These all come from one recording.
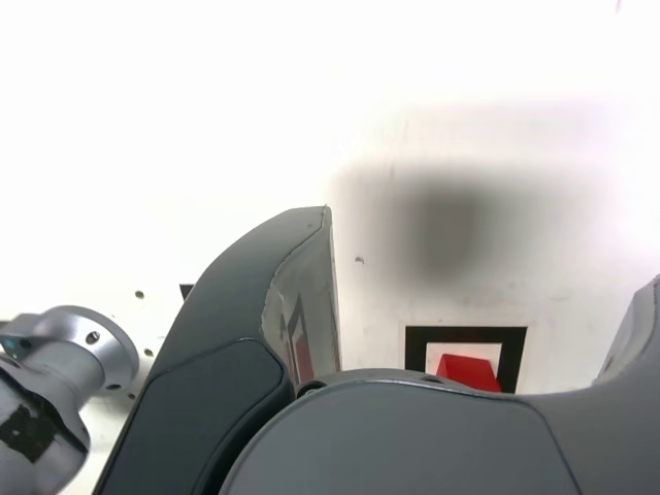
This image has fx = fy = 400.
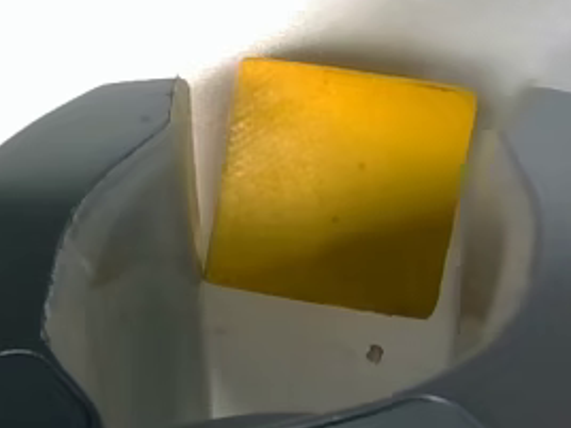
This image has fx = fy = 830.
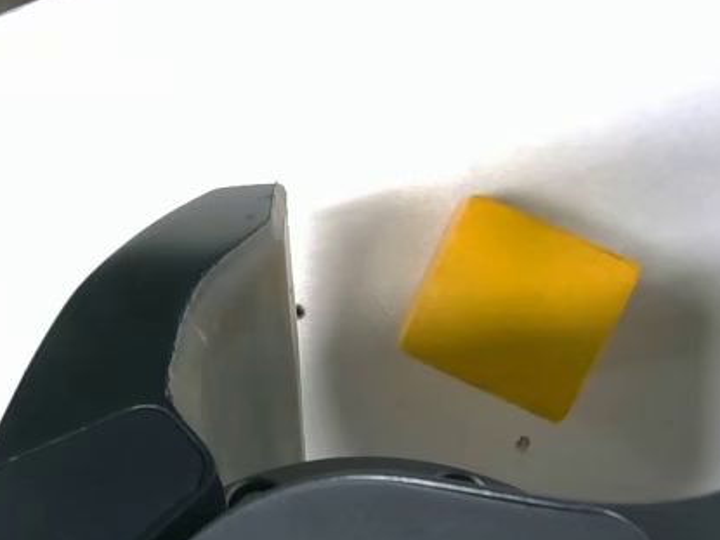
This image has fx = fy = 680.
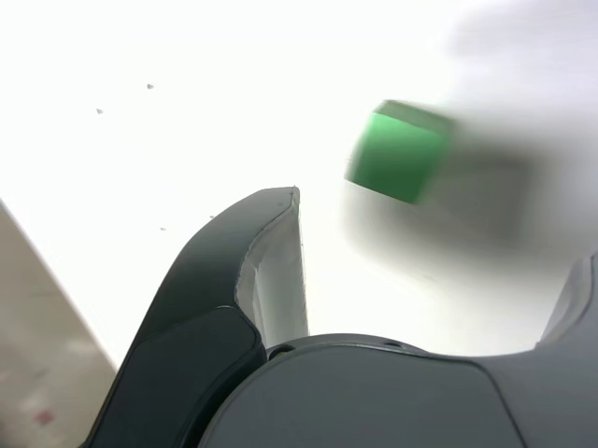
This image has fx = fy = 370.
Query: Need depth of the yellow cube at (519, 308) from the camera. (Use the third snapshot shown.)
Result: 16.8 centimetres
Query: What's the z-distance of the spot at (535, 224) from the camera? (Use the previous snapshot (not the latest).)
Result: 16.9 centimetres
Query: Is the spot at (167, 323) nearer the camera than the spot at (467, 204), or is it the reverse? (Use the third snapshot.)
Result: the spot at (167, 323)
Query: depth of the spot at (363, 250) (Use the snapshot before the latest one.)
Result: 19.7 centimetres
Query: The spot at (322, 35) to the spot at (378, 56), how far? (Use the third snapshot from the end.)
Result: 1.2 centimetres
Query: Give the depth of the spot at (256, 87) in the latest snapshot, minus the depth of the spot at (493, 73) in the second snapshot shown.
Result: 5.7 centimetres
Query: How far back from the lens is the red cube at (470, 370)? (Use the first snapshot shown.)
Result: 33.4 centimetres
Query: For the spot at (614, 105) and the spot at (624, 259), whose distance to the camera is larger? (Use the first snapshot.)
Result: the spot at (624, 259)
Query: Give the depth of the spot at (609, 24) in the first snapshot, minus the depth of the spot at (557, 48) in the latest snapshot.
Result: 5.4 centimetres
